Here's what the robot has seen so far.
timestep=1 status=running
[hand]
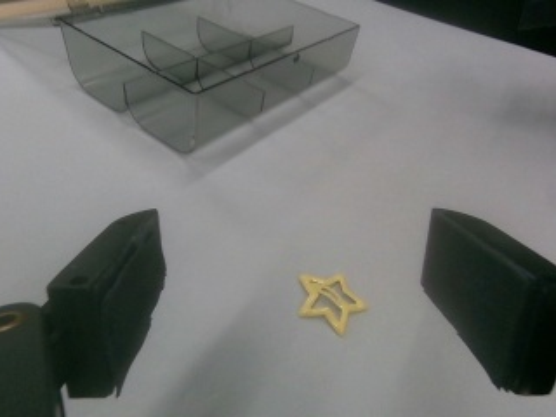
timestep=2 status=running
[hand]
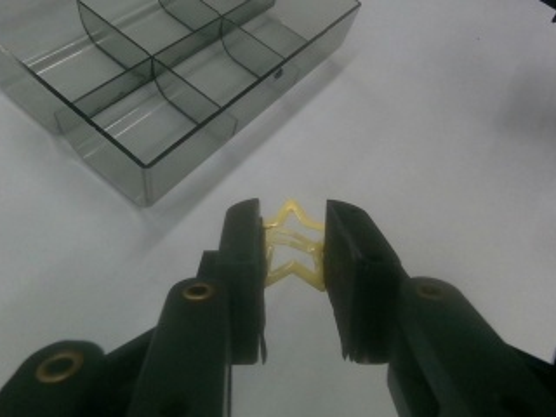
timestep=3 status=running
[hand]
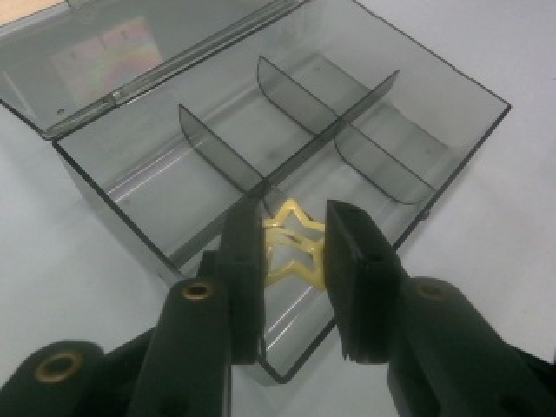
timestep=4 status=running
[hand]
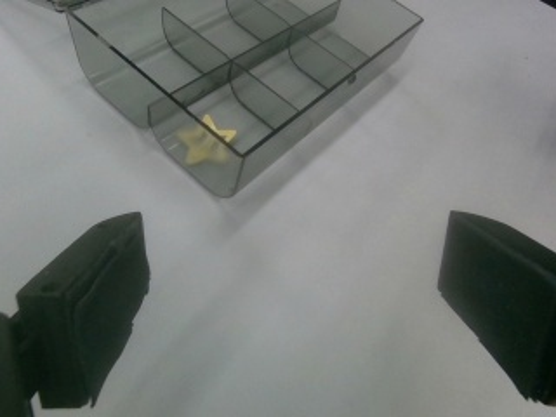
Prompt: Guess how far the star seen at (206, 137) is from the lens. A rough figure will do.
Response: 163 millimeters

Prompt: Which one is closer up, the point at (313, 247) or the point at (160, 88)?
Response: the point at (160, 88)

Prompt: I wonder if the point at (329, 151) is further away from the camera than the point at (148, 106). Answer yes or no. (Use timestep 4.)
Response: yes

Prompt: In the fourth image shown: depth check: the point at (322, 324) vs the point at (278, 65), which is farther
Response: the point at (278, 65)

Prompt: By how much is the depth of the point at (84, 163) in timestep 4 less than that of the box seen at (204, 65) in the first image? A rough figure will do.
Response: 76 millimeters

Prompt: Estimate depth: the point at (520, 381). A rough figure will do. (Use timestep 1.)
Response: 70 millimeters

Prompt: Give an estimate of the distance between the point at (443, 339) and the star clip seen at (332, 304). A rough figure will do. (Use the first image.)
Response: 48 millimeters

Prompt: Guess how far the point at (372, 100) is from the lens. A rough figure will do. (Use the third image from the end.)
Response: 264 millimeters

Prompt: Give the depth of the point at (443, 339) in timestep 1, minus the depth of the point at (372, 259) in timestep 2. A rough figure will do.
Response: 96 millimeters

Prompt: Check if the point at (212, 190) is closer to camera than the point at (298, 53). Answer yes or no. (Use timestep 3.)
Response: yes

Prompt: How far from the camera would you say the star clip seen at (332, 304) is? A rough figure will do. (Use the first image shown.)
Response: 165 millimeters

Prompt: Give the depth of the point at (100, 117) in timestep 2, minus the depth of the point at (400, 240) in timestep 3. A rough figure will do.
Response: 49 millimeters

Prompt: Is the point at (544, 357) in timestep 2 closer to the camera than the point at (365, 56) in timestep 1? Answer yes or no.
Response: yes

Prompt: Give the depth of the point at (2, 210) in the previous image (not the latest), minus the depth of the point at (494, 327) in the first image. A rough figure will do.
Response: 92 millimeters

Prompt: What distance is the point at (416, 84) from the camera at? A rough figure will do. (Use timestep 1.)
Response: 344 millimeters

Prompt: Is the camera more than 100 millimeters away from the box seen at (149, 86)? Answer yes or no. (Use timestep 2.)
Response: yes

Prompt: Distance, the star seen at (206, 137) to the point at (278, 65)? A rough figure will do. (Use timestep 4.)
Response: 122 millimeters

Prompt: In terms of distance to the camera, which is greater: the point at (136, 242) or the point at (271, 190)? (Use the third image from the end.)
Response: the point at (271, 190)

